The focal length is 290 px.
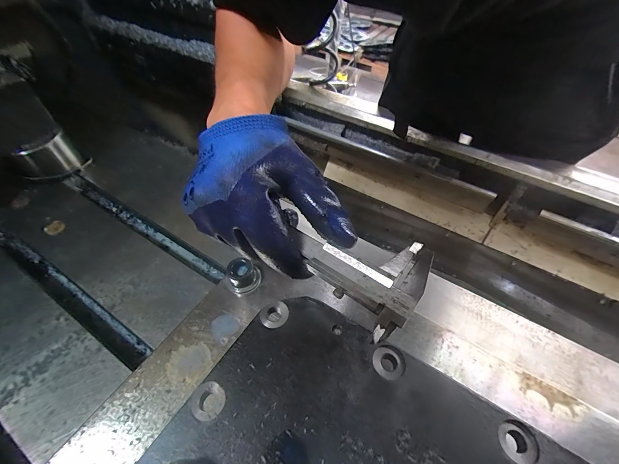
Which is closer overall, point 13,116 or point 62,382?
point 62,382

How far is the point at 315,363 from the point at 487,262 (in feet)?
2.33

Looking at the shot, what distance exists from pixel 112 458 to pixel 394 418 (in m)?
0.18

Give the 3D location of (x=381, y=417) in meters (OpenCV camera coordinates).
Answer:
(0.043, 0.112, 0.176)

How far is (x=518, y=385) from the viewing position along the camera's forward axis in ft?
0.73

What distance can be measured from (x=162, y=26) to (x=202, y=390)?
931 mm

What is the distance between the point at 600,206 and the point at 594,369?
1.493ft

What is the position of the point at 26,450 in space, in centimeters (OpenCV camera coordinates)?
(-20.8, 16.1, 21.4)

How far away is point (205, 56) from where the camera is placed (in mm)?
749

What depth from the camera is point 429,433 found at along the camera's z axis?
17.2cm

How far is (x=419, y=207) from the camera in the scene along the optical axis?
0.74 m

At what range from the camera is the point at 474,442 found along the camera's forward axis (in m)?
0.17

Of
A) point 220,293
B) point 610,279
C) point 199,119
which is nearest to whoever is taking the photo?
point 220,293

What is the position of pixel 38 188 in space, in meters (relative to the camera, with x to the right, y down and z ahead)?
(-0.351, -0.056, 0.376)

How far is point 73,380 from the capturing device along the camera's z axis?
24.5cm

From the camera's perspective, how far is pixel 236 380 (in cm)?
18.7

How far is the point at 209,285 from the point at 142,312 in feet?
0.22

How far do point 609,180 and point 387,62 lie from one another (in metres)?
2.21

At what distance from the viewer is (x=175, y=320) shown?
0.28 m

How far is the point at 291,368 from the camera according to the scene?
193mm

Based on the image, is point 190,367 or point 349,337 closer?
point 349,337

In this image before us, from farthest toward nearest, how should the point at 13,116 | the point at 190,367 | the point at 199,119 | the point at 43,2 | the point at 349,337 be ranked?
the point at 199,119, the point at 43,2, the point at 13,116, the point at 190,367, the point at 349,337

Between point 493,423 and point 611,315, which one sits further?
point 611,315
